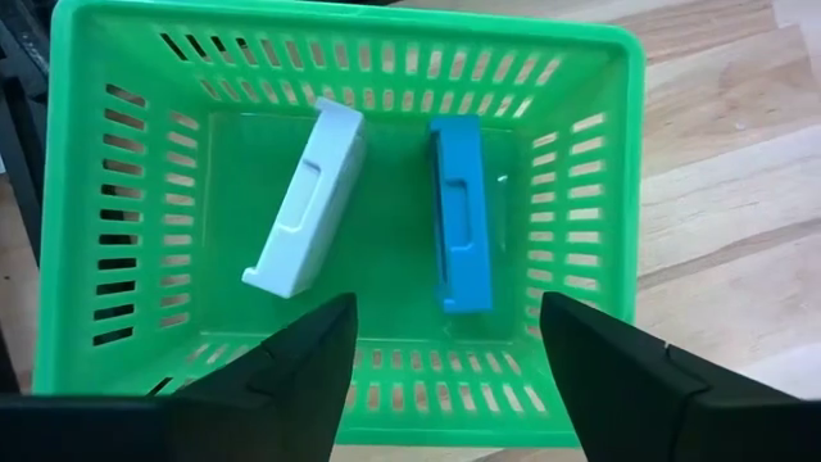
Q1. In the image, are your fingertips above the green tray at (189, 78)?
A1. No.

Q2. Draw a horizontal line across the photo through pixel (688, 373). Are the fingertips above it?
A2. Yes.

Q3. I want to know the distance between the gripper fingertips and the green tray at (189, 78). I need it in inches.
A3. The gap is 4 inches.

